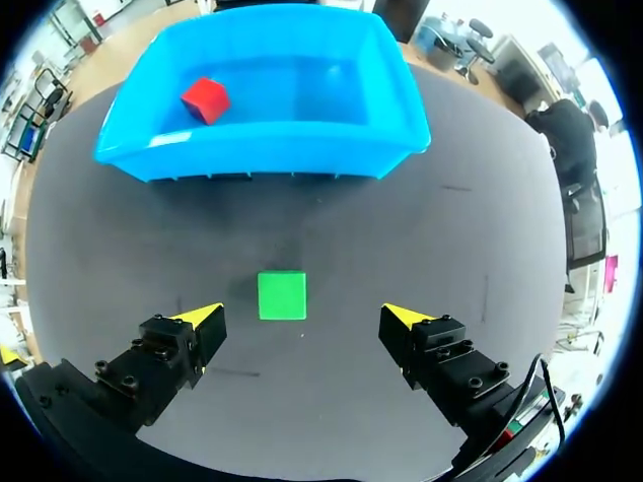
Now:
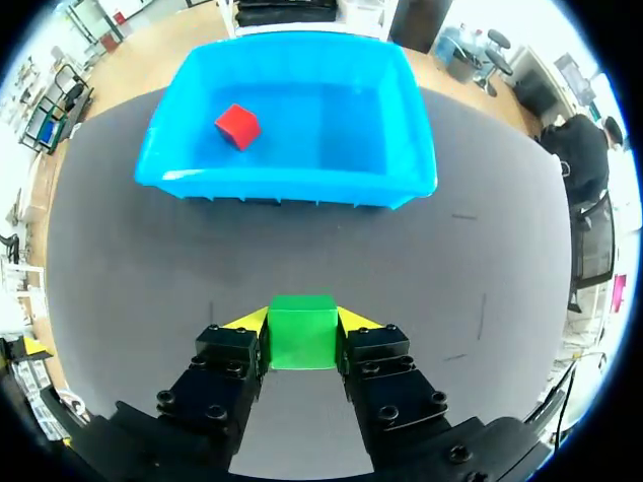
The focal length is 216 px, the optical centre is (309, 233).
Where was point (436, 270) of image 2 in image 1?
[432, 246]
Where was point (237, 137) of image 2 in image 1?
[205, 110]
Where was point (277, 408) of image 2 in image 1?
[265, 415]
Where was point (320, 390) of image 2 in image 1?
[312, 391]
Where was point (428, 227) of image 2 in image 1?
[420, 199]
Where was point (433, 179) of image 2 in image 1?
[426, 133]
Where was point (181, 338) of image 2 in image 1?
hidden
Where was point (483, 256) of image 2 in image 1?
[480, 230]
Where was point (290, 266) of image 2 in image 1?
[265, 248]
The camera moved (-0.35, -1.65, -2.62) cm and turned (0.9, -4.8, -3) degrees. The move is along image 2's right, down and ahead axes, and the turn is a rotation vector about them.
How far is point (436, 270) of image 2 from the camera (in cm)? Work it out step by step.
Same point in image 1: (432, 246)
Lens distortion: too large to triangulate
Depth: about 18.8 cm
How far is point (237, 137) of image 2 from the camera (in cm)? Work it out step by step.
Same point in image 1: (205, 110)
Lens distortion: too large to triangulate
Depth: about 17.7 cm
